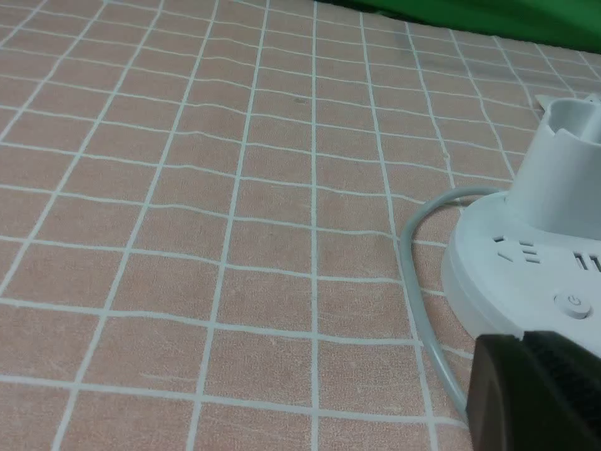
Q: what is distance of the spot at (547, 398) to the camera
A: 9.2 centimetres
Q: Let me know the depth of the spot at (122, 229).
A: 32.5 centimetres
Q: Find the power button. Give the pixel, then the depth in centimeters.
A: (573, 305), 26.7 centimetres
